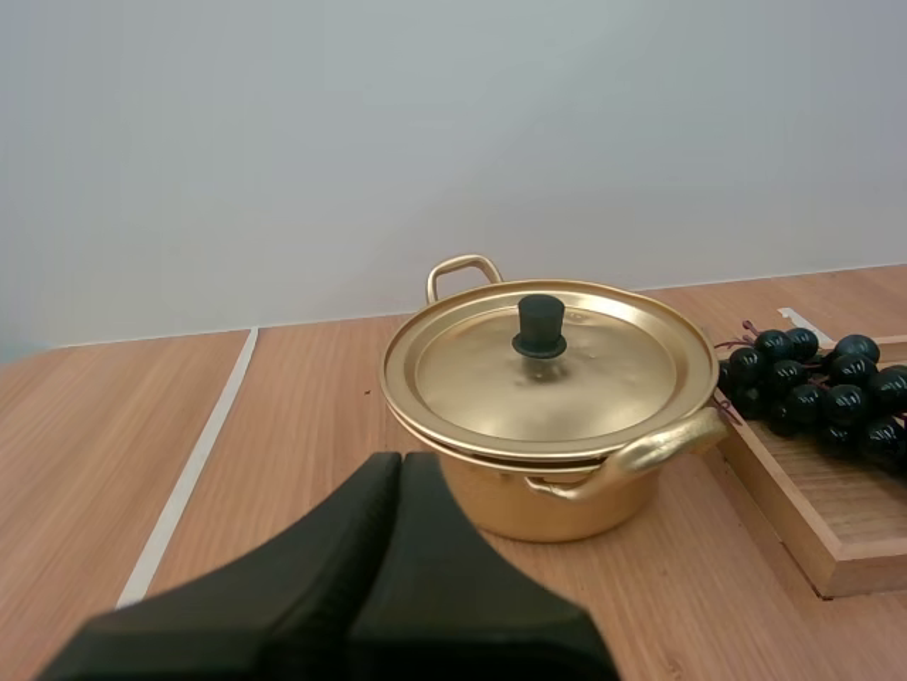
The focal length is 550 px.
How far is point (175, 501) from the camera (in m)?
0.31
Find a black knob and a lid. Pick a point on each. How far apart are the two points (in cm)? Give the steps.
Black knob: at (540, 341), depth ~ 27.7 cm
Lid: at (536, 369), depth ~ 26.9 cm
Offset across the image ~ 1.4 cm
Depth offset = 27.7 - 26.9 = 0.8 cm
Straight-line distance = sqrt(offset across the image**2 + depth offset**2) = sqrt(1.4**2 + 0.8**2) = 1.6 cm
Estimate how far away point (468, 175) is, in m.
0.44
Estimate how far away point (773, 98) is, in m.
0.43
